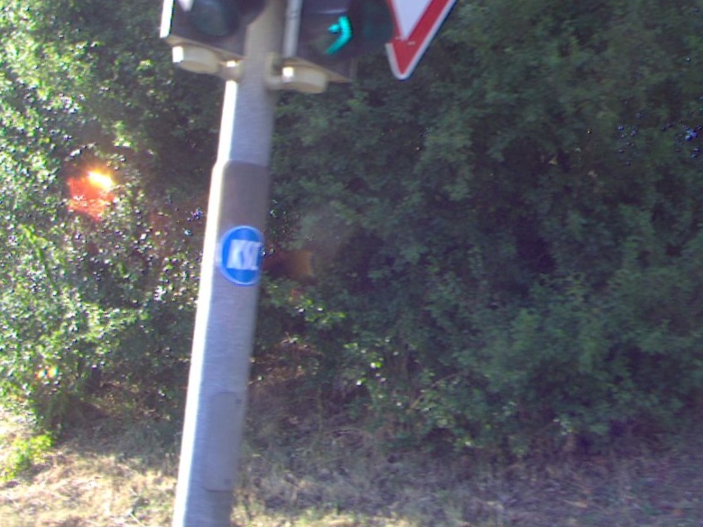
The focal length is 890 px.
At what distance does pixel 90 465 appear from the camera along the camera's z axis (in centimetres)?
637

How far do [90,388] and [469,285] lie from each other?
3257 mm

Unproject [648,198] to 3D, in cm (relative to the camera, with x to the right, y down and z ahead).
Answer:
(194, -41, 575)

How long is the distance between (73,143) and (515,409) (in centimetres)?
370

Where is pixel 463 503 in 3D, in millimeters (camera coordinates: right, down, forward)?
(647, 1335, 5005)

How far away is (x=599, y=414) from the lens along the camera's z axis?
4.97m

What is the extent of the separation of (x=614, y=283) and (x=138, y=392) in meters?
3.77

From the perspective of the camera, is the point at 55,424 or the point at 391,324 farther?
the point at 55,424

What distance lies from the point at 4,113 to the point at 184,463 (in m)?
2.73

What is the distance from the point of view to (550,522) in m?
4.76

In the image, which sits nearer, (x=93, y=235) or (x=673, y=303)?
(x=673, y=303)

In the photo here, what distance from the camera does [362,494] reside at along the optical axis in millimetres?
5379

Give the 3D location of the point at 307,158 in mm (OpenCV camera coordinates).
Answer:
(-288, -685, 6267)

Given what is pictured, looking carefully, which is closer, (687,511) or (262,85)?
(262,85)

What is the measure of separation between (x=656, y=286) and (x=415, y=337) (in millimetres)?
1537

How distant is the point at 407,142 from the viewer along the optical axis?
5.94 m

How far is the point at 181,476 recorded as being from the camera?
19.5 ft

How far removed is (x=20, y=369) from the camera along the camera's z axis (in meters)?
6.74

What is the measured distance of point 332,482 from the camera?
18.6ft

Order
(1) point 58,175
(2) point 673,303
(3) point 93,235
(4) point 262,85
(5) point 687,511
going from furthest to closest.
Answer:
(1) point 58,175
(3) point 93,235
(2) point 673,303
(5) point 687,511
(4) point 262,85

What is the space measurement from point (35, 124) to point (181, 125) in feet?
3.65

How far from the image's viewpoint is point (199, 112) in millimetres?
6669

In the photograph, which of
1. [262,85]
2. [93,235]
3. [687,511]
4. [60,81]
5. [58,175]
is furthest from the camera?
[58,175]
